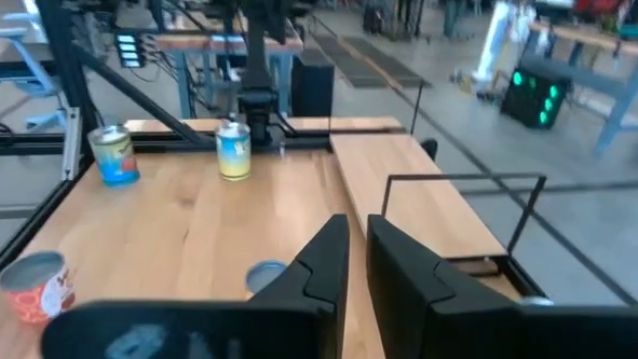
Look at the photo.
From this vantage point, how far off is point column 155, row 189? Measure in metres. Digits only.

0.67

Compute the depth of point column 466, row 188 in camera coordinates. Measure in metres. Digits only.

2.38

Range to point column 577, row 69? Measure in metres. Digits only.

3.09

What's nearer the camera in this picture, point column 241, row 250 or point column 594, row 4?

point column 241, row 250

Tell me how far into the scene point column 476, row 207 sits, measured from the camera. Measure in metres. Digits only.

2.18

